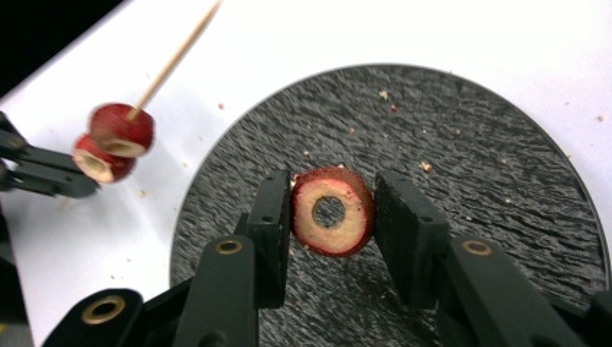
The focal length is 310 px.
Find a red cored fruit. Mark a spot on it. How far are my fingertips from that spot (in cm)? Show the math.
Where the fingertips would meet: at (330, 191), depth ≈ 11.2 cm
Red cored fruit: at (337, 240), depth ≈ 8.5 cm
Forward = object depth − fingertip depth = 8.5 − 11.2 = -2.7 cm
Right of the fingertips ≈ 0.0 cm
Down from the fingertips ≈ 1.2 cm
Straight-line distance = √(forward² + right² + down²) = √((-2.7)² + 0.0² + 1.2²) = 3.0 cm
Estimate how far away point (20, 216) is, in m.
0.273
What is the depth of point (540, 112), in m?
0.175
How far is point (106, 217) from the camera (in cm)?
24.3
